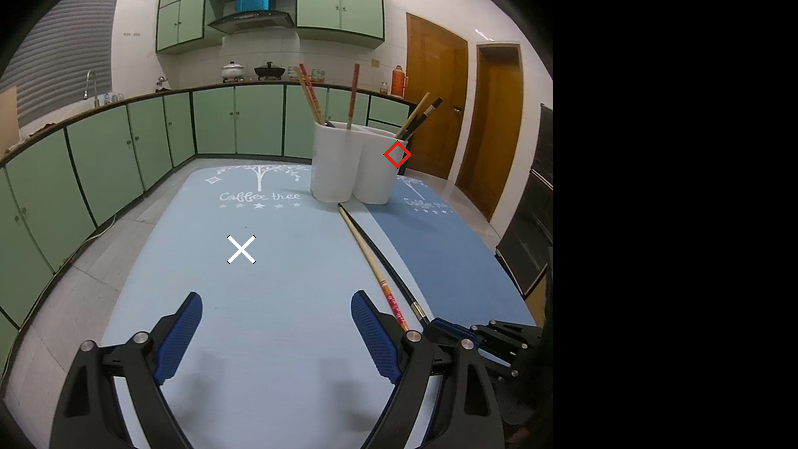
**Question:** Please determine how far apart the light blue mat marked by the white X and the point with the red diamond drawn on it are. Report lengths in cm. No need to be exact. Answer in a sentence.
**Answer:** Between the light blue mat marked by the white X and the point with the red diamond drawn on it, the distance is 27 cm.

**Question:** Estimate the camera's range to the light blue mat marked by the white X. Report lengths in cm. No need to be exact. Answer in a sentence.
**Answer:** Seen from the camera, the light blue mat marked by the white X lies at a depth of 24 cm.

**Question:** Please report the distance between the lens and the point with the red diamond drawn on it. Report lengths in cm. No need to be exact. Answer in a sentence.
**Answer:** The point with the red diamond drawn on it has a depth from the camera of 27 cm.

